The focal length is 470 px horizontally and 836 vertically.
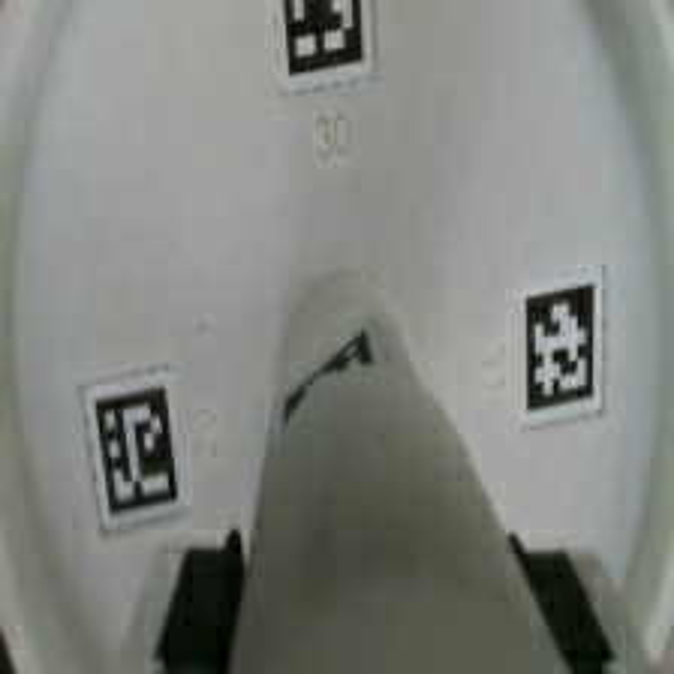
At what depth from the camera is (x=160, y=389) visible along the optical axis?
0.440 feet

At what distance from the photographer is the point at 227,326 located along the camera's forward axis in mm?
132

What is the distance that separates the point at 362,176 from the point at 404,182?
0.01 metres

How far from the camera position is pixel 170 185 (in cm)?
12.6

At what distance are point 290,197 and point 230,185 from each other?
16 mm

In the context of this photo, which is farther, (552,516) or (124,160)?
(552,516)

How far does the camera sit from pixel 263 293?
0.13 metres

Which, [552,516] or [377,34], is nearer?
[377,34]

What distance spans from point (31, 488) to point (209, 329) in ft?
0.19

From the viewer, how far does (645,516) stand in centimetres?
14.4

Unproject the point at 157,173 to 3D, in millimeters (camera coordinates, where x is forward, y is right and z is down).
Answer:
(126, -48, -23)

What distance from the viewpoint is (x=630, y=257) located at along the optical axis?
134 mm

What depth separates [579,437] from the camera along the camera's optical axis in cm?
14.2

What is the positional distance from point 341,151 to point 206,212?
0.04 m

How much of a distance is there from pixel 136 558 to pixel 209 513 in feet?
0.07

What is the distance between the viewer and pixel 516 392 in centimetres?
13.9

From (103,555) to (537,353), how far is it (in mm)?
131

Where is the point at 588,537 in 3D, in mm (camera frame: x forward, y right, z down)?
(146, 76, 36)

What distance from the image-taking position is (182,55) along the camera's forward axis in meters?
0.12

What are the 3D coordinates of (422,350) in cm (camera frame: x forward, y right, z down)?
(13.6, 2.3, 0.3)
